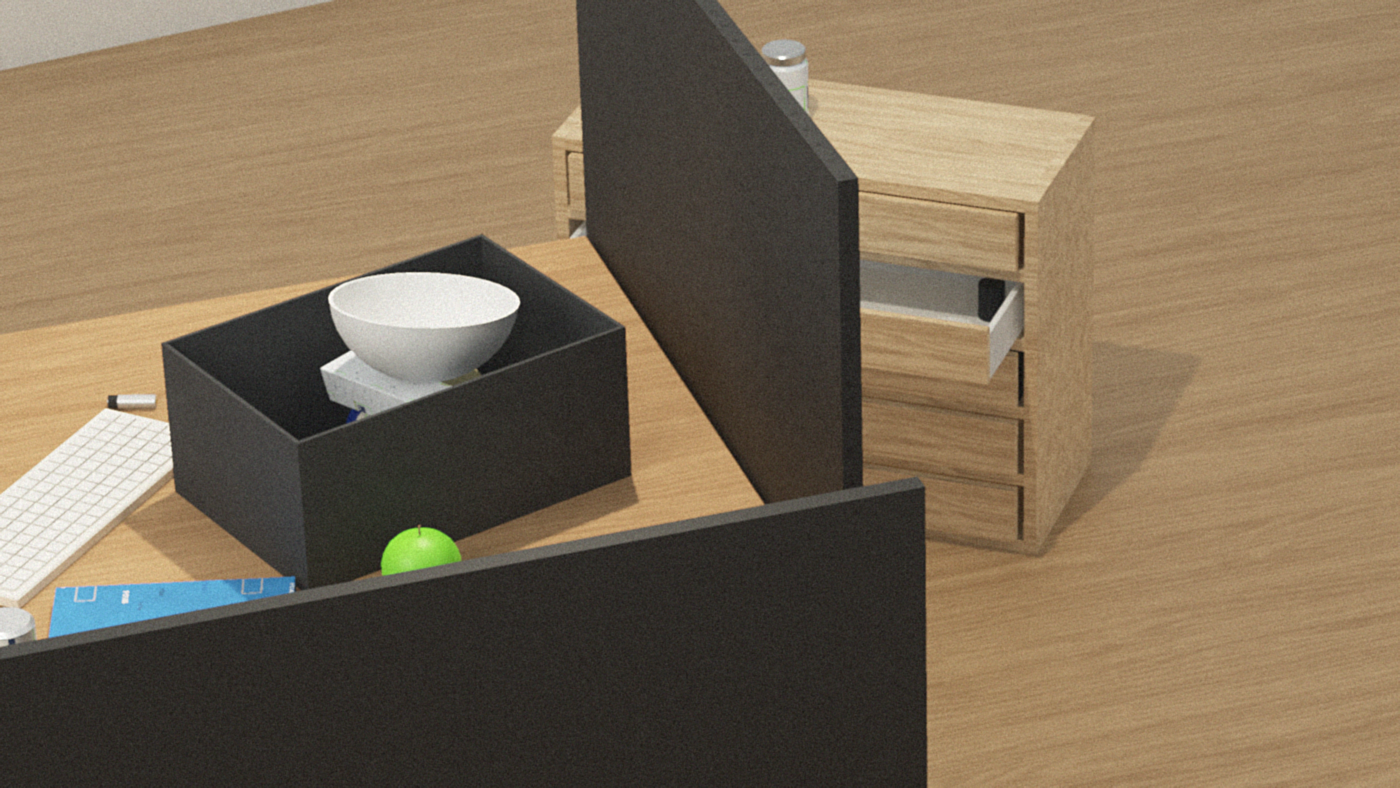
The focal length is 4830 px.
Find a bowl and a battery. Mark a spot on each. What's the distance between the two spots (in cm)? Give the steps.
Bowl: at (423, 323), depth: about 486.9 cm
Battery: at (131, 401), depth: about 500.7 cm
Gap in the image plane: about 32.1 cm
Depth gap = 500.7 - 486.9 = 13.8 cm
Straight-line distance = sqrt(gap in the image plane^2 + depth gap^2) = sqrt(32.1^2 + 13.8^2) = 34.9 cm
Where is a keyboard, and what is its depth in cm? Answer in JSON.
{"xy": [78, 498], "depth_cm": 482.0}
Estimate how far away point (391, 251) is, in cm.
717.9
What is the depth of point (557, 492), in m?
4.81
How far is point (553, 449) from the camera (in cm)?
478.7
